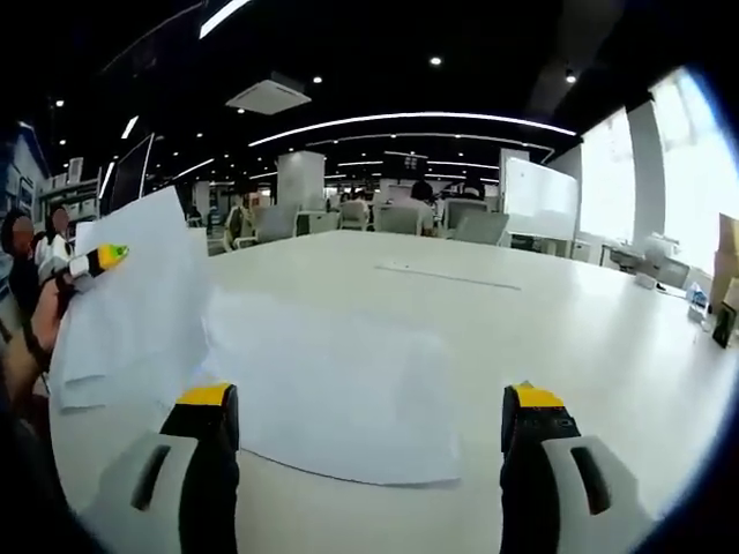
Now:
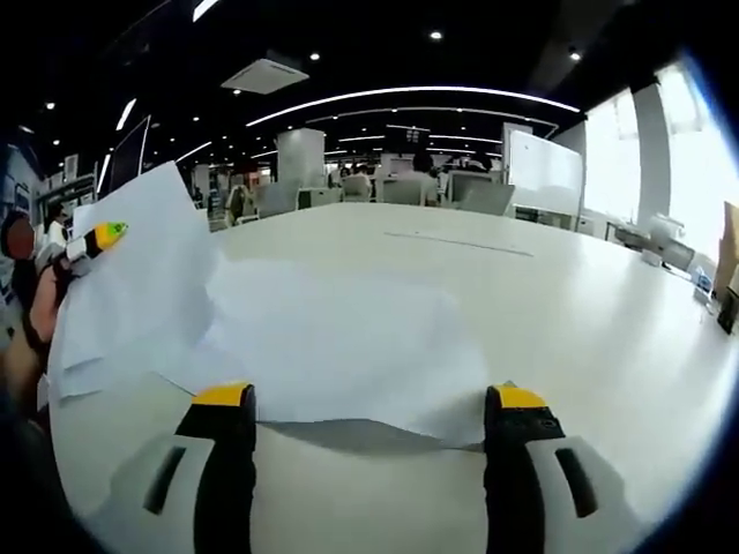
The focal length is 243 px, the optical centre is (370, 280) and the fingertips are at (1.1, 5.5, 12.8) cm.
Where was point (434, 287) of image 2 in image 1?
[424, 327]
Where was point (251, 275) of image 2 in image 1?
[242, 307]
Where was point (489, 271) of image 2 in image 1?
[481, 307]
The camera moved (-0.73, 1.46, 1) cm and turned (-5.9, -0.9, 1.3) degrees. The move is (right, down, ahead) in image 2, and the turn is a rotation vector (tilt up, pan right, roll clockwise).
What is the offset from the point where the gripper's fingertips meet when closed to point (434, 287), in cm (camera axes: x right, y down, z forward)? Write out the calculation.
Same point in image 1: (424, 327)
Lens distortion: too large to triangulate
Depth ~ 25.1 cm
Right of the camera ~ 6.8 cm
Down from the camera ~ 0.8 cm
Offset = (right, down, depth) - fingertips = (6.8, 0.8, 25.1) - (1.1, 5.5, 12.8) = (5.7, -4.7, 12.3) cm
Between the fingers? no
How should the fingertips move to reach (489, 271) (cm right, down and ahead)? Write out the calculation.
Same point in image 1: (481, 307)
Lens distortion: small
Corrected for the turn = (481, 307) rotated by (5.9, 0.9, -1.3) degrees = (485, 279)
Disparity in y = 279 - 271 = 8 px, too small to triangulate
Depth ~ 29.9 cm
Right of the camera ~ 15.9 cm
Down from the camera ~ -1.2 cm
Offset = (right, down, depth) - fingertips = (15.9, -1.2, 29.9) - (1.1, 5.5, 12.8) = (14.8, -6.7, 17.1) cm
Between the fingers? no
